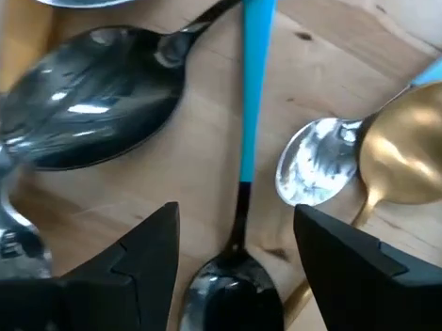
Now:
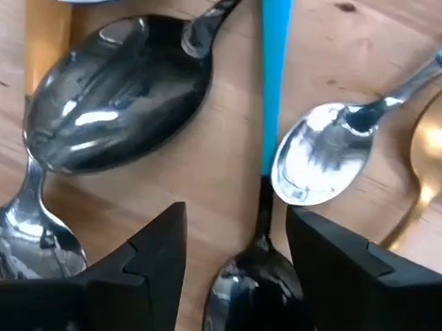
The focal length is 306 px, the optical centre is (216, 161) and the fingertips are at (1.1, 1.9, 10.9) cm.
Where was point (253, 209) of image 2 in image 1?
[229, 215]
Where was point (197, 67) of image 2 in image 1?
[173, 76]
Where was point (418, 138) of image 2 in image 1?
[367, 148]
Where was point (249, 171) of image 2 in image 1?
[222, 178]
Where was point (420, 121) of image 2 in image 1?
[368, 133]
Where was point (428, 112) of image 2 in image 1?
[374, 125]
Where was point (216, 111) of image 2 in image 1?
[187, 120]
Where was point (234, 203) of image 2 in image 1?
[208, 208]
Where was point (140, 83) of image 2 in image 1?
[125, 83]
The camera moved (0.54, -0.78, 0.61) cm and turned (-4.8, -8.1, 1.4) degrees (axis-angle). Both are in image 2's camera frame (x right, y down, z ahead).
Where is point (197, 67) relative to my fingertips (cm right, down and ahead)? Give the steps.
In image 1: (173, 76)
Lens distortion: small
With the camera's turn undone = (173, 76) rotated by (4.8, 8.1, -1.4) degrees = (214, 49)
Shift in y = 49 - 67 = -18 px
Pixels from centre = 49 - 161 = -112 px
Depth = (focal length × move down - pixels from centre × move ahead) / shift = (306 × (-0.78) - (-112) × 0.61) / (-18) = (-238.68 - (-68.32)) / (-18) = -170.36 / (-18) = 9.5 cm
Right of the camera = (x - centre x) × depth / focal length = (197 - 216) × 9.5 / 306 = -0.6 cm
Down from the camera = (y - centre y) × depth / focal length = (67 - 161) × 9.5 / 306 = -2.9 cm
From the fingertips = (right, down, depth) - fingertips = (-0.6, -2.9, 9.5) - (1.1, 1.9, 10.9) = (-1.7, -4.8, -1.4) cm
Is that point where the fingertips would close? no
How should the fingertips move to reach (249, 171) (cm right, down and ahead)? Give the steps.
In image 1: (222, 178)
Lens distortion: small
With the camera's turn undone = (222, 178) rotated by (4.8, 8.1, -1.4) degrees = (266, 152)
Shift in y = 152 - 171 = -19 px
Pixels from centre = 152 - 161 = -9 px
Depth = (focal length × move down - pixels from centre × move ahead) / shift = (306 × (-0.78) - (-9) × 0.61) / (-19) = (-238.68 - (-5.49)) / (-19) = -233.19 / (-19) = 12.3 cm
Right of the camera = (x - centre x) × depth / focal length = (249 - 216) × 12.3 / 306 = 1.3 cm
Down from the camera = (y - centre y) × depth / focal length = (171 - 161) × 12.3 / 306 = 0.4 cm
From the fingertips = (right, down, depth) - fingertips = (1.3, 0.4, 12.3) - (1.1, 1.9, 10.9) = (0.2, -1.5, 1.4) cm
Is that point where the fingertips would close? no
